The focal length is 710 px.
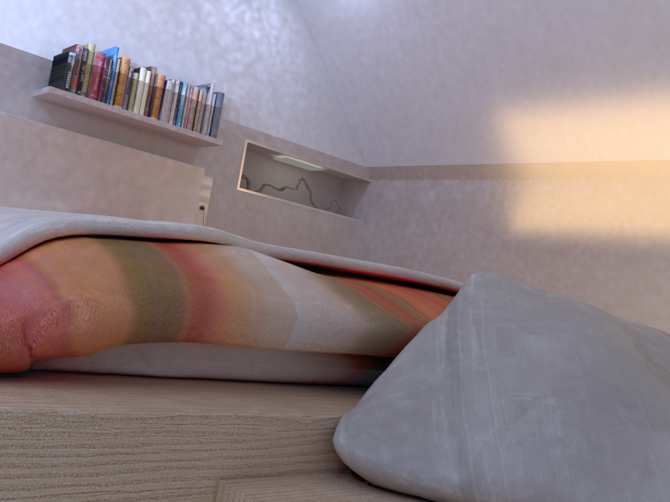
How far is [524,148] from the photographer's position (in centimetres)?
375

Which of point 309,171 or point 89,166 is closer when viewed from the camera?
point 89,166

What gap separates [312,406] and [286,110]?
3.77 metres

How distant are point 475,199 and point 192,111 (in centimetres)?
166

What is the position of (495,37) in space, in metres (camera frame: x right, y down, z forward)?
(0.78, -1.04, 3.48)

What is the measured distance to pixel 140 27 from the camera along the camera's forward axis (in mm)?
3666

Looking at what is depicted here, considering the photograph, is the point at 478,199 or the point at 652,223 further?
the point at 478,199

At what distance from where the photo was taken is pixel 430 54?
382cm

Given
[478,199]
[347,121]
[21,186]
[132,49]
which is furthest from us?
[347,121]

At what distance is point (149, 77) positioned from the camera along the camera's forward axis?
11.5ft

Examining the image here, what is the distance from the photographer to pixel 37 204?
3291 mm

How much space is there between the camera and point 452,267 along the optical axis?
414 centimetres

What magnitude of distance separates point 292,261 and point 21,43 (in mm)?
2938

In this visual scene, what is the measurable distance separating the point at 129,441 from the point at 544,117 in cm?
336

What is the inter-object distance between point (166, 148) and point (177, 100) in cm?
30

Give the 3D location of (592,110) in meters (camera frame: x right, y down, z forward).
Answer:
(1.21, -0.66, 3.34)

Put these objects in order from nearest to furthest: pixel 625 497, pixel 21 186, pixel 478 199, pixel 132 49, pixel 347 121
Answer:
pixel 625 497
pixel 21 186
pixel 132 49
pixel 478 199
pixel 347 121

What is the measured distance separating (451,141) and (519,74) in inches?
26.2

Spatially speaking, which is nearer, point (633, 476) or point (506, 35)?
point (633, 476)

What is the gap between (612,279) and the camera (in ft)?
11.1

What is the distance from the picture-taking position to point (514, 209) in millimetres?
3887

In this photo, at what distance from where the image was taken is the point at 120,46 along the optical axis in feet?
11.8

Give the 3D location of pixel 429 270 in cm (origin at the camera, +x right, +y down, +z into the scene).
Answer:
(57, 12, 427)
